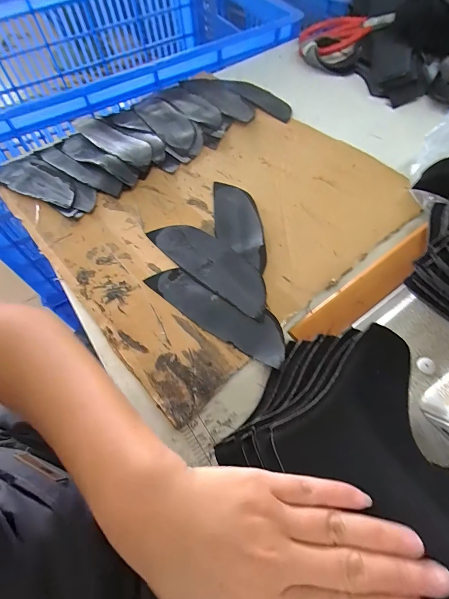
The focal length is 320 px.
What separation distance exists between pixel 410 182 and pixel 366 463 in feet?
0.964

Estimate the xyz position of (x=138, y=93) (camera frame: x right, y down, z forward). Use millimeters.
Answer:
(-136, -328, 514)

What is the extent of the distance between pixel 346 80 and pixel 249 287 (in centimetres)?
40.1

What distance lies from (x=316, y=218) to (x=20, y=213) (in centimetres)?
33.4

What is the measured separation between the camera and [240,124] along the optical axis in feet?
1.412

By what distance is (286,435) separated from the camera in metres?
0.210

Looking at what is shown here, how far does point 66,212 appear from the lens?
14.41 inches

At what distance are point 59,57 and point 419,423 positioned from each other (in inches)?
39.62

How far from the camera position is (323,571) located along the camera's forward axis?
0.163 metres

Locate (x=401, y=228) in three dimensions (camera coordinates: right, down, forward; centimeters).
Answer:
(18.1, -7.3, 33.1)

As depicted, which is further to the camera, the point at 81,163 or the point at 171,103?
the point at 171,103

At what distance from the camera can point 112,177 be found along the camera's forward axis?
15.20 inches

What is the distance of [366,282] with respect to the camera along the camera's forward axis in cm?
29.3

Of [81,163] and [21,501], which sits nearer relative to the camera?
[21,501]

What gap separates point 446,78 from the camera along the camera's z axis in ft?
1.426

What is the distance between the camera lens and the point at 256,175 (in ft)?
1.258

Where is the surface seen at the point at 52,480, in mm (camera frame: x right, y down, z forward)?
(-180, 189, 338)

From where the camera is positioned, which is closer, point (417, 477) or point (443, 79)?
point (417, 477)

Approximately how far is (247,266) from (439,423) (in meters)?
0.194

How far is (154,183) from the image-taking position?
383mm

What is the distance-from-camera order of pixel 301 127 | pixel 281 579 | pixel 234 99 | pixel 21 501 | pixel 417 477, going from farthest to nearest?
pixel 234 99 > pixel 301 127 > pixel 21 501 > pixel 417 477 > pixel 281 579

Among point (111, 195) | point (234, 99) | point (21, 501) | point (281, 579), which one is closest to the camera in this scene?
point (281, 579)

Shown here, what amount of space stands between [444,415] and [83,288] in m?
0.314
